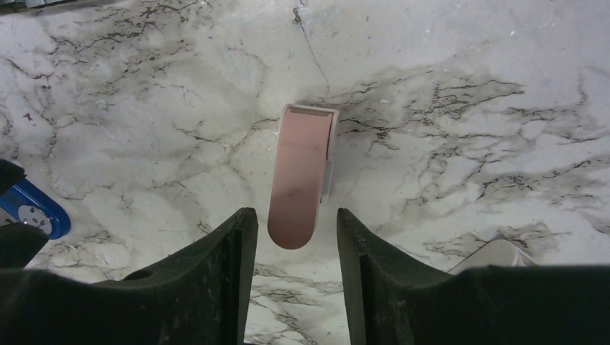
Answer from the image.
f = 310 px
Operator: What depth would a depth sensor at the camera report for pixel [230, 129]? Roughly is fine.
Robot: 18 cm
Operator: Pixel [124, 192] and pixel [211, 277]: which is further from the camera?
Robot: pixel [124, 192]
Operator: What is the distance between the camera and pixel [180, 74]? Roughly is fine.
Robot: 17 cm
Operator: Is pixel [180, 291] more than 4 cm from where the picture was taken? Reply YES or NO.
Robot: YES
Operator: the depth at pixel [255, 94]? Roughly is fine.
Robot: 17 cm
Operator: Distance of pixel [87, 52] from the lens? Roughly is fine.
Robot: 18 cm
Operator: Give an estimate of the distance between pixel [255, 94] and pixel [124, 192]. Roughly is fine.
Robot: 13 cm
